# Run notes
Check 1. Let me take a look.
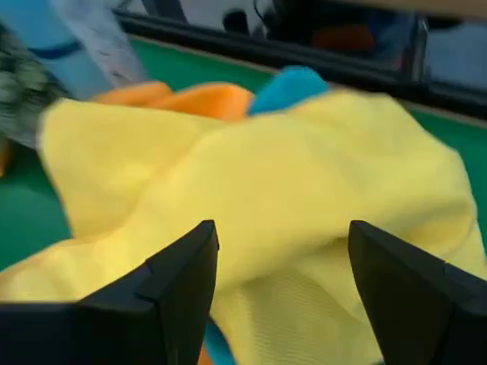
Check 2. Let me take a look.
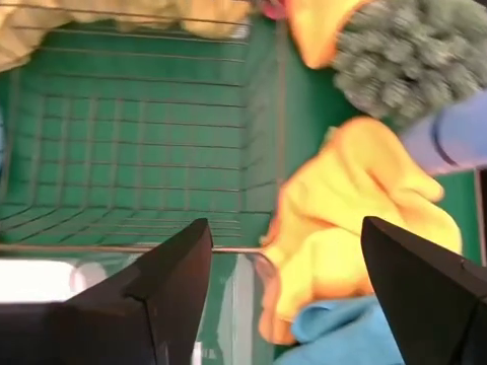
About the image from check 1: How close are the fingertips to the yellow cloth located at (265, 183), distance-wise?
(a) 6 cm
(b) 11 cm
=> (a) 6 cm
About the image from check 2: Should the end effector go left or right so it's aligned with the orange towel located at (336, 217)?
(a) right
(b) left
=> (a) right
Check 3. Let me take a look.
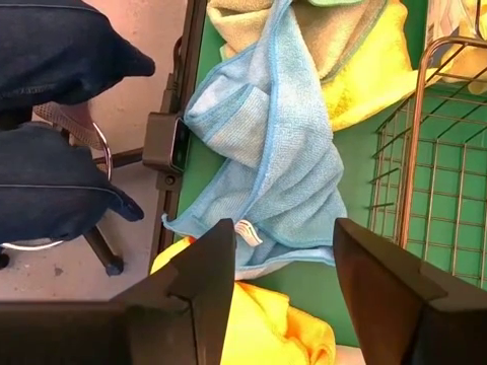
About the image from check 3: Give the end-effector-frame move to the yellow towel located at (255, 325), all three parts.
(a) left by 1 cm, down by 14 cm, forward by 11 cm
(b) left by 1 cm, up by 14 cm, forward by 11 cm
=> (a) left by 1 cm, down by 14 cm, forward by 11 cm
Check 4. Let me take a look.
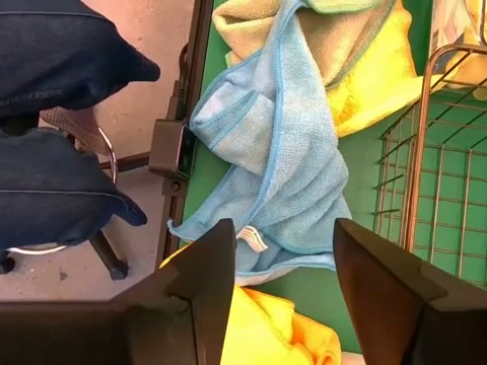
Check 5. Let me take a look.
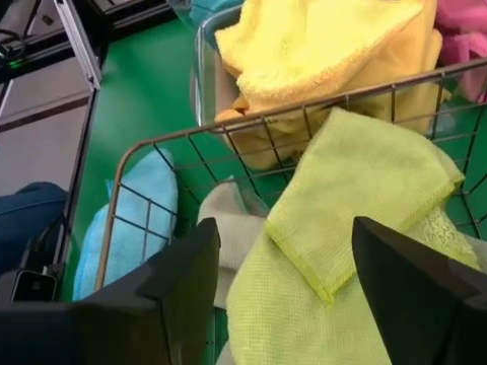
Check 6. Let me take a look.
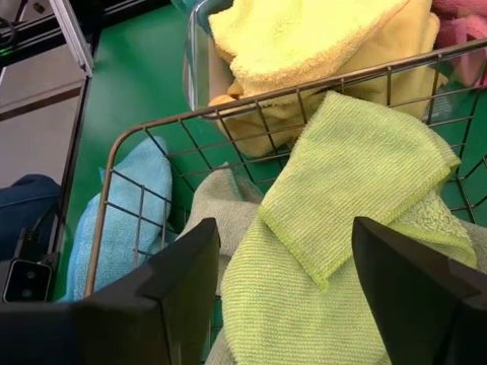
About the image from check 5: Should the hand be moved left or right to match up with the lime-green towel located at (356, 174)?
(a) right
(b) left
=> (a) right
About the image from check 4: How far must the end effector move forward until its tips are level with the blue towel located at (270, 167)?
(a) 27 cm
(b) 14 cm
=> (b) 14 cm
